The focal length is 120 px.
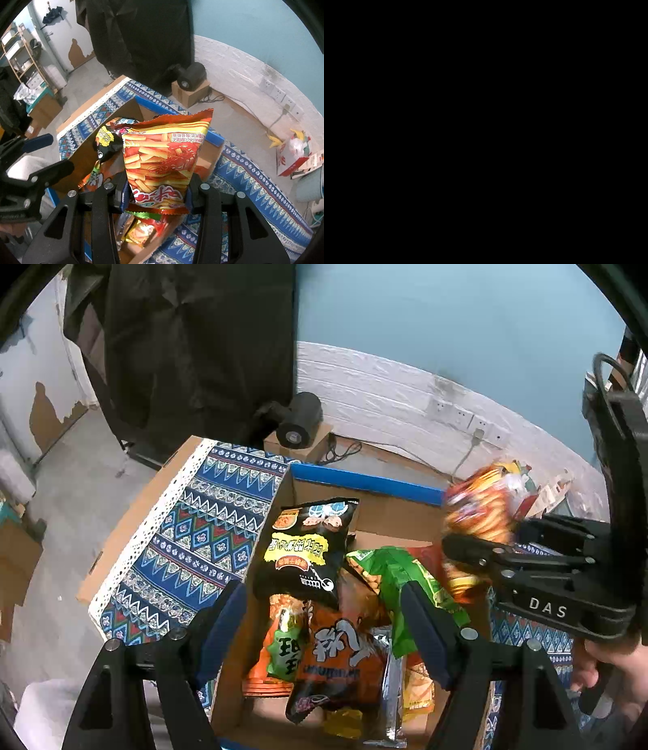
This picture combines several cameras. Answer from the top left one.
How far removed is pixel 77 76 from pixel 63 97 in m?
0.488

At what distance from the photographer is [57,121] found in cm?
106.5

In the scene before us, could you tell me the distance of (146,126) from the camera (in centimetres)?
8.4

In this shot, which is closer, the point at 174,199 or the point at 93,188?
the point at 174,199

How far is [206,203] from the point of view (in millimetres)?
62

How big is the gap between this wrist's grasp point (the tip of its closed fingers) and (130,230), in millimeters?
180

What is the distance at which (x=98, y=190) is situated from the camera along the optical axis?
7.0 cm

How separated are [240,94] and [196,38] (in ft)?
1.575

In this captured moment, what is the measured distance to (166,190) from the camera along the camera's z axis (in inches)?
3.19

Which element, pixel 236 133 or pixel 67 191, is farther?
pixel 236 133

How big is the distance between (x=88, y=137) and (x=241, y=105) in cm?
90.8

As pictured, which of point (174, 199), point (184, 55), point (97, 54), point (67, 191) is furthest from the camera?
point (184, 55)

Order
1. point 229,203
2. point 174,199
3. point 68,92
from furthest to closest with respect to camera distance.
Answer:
1. point 68,92
2. point 174,199
3. point 229,203

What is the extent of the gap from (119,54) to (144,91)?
302 millimetres

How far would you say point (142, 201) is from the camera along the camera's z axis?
8.2 cm

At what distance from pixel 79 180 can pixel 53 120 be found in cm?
137.4

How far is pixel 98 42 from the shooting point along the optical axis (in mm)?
502

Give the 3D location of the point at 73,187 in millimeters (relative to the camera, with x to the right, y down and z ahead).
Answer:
(-209, 141, 240)

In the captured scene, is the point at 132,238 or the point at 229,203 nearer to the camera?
the point at 229,203

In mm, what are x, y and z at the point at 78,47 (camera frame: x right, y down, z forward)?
(-1404, -1498, 1525)

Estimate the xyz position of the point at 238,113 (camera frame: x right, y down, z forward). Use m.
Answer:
(0.578, -0.130, 0.745)

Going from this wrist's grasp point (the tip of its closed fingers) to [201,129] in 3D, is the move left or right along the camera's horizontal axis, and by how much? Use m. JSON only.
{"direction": "right", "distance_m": 0.029}

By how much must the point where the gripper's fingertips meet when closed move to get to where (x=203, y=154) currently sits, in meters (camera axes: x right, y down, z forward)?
(0.102, 0.013, 0.127)

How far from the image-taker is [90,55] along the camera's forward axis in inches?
70.64

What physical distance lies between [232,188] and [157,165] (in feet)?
0.786

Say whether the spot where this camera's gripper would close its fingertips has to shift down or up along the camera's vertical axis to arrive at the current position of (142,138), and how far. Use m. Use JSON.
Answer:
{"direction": "up", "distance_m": 0.032}

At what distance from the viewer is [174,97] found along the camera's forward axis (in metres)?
0.903
